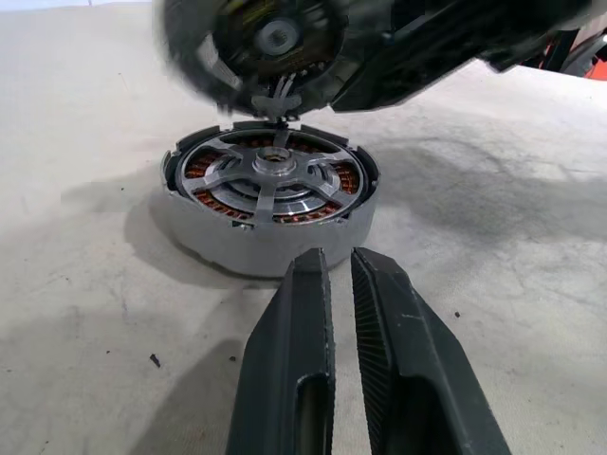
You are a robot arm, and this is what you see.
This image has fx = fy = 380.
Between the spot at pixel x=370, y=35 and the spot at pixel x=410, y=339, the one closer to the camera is the spot at pixel x=410, y=339.
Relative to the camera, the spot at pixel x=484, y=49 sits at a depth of 13.0 cm.
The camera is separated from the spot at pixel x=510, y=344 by 13.9 cm.
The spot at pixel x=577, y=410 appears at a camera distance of 12.0 cm.
